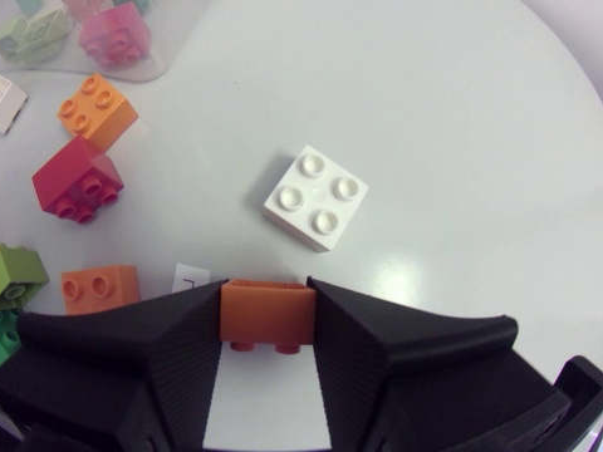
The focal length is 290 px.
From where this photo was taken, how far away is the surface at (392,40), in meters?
0.154 meters
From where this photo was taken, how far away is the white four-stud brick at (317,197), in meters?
0.111 meters
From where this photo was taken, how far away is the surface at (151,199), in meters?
0.118 meters
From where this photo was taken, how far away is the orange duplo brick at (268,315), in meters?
0.086 meters
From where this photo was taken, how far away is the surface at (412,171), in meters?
0.140 meters
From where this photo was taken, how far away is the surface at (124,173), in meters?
0.117 meters
